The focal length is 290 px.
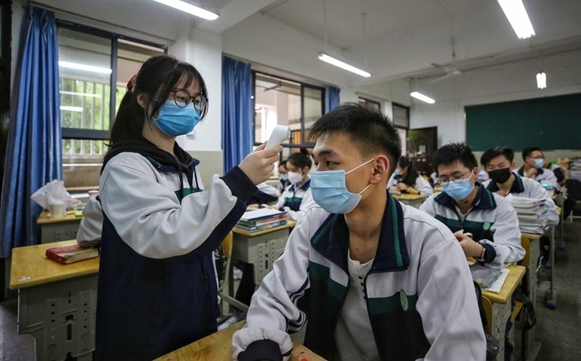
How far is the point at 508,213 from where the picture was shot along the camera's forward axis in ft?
5.49

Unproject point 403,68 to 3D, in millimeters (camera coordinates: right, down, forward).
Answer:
(2371, -2348, 6168)

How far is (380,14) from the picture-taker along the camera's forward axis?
538cm

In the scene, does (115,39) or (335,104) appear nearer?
(115,39)

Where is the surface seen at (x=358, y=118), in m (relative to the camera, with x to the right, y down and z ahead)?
(0.23, -0.21, 1.00)

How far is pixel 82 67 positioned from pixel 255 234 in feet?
10.7

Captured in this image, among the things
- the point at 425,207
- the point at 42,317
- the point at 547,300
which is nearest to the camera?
the point at 42,317

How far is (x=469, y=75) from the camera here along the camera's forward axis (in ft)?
26.6

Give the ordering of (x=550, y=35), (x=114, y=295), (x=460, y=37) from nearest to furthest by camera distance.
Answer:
(x=114, y=295) → (x=550, y=35) → (x=460, y=37)

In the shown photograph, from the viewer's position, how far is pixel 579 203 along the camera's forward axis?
6262 mm

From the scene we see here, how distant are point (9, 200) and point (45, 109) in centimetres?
103

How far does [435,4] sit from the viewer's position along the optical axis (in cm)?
512

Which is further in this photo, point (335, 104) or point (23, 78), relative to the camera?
point (335, 104)

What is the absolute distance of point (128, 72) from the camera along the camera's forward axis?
4.68m

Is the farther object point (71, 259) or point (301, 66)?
point (301, 66)

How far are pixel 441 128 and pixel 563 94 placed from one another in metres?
2.69

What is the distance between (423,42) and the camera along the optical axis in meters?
5.90

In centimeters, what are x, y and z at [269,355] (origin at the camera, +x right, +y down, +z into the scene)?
(-5, 44, 73)

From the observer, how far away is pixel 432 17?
5.64 metres

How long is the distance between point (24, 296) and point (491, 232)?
7.89 feet

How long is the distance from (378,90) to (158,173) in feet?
26.1

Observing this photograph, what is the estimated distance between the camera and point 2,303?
116 inches

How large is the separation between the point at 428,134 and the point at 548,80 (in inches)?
114
